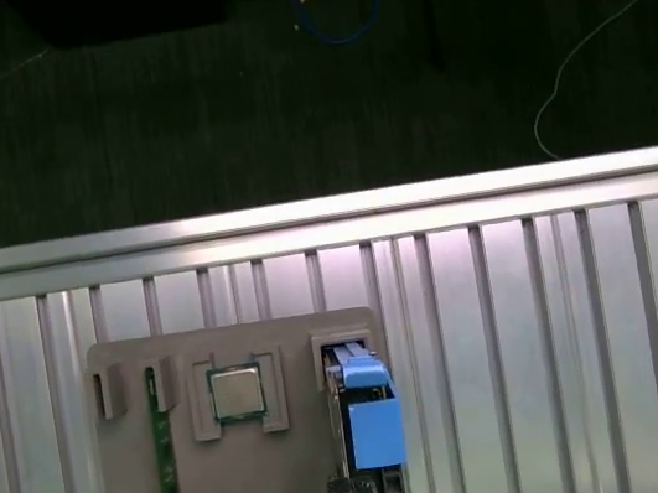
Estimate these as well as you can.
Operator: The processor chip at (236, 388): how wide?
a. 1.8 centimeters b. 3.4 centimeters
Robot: b
